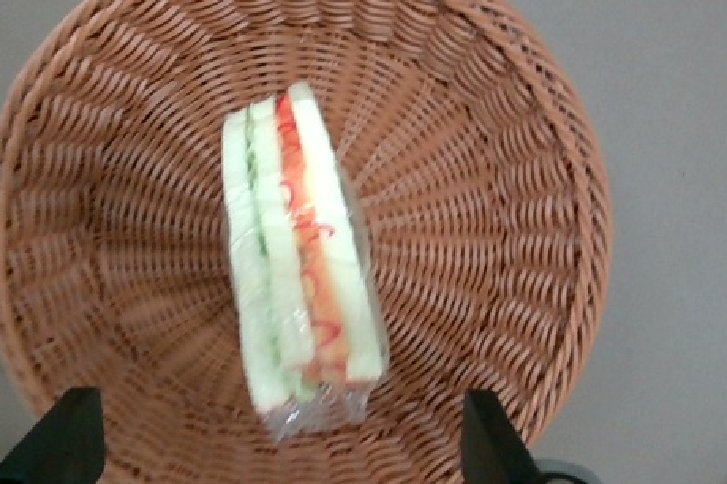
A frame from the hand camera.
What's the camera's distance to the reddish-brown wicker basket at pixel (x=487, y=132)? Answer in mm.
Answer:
315
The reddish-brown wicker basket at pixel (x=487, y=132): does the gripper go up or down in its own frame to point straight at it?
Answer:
up
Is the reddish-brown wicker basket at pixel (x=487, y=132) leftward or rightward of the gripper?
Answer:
right
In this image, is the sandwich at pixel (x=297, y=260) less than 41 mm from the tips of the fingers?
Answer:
nope
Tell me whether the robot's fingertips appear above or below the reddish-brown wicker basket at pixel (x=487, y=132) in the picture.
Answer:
below
